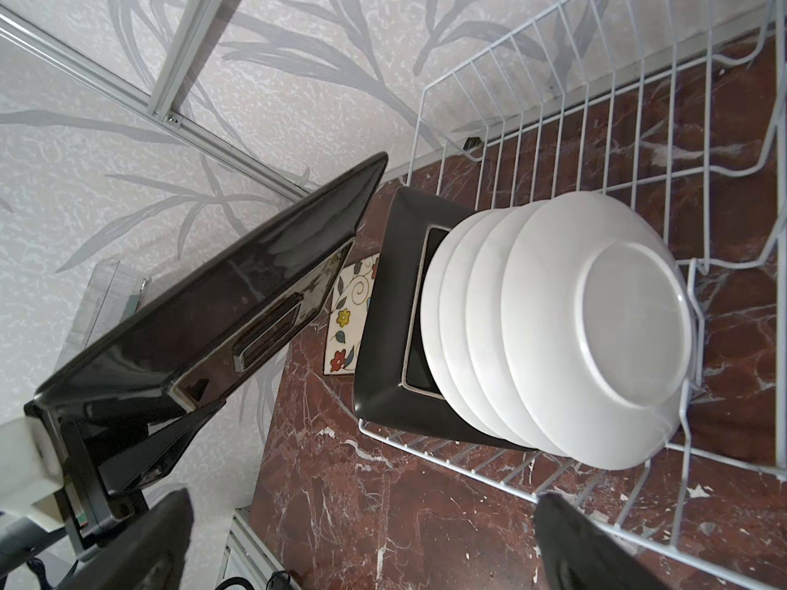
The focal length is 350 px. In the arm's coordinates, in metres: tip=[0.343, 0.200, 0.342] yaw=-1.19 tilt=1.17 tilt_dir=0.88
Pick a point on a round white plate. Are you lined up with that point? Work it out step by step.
Round white plate: pixel (597, 321)
Spot straight below the gripper: (650, 498)
Error right in the picture ≈ 0.031 m (measured parallel to the ground, though from here the point appears left of the landing spot)
Error up in the picture ≈ 0.101 m
Picture right, in the arm's axes = (cos(yaw), sin(yaw)) = (cos(-1.19), sin(-1.19)) = (0.372, -0.928)
Picture up, in the arm's axes = (-sin(yaw), cos(yaw)) = (0.928, 0.372)
Move = error right × picture right + error up × picture up = 0.031 × (0.372, -0.928) + 0.101 × (0.928, 0.372) = (0.105, 0.009) m
Target = tip + move = (0.343, 0.200) + (0.105, 0.009) = (0.448, 0.209) m
Distance to move = √(0.105² + 0.009²) = 0.105 m
Lined up (within 0.02 m)? 0.105 ≥ 0.02, so no
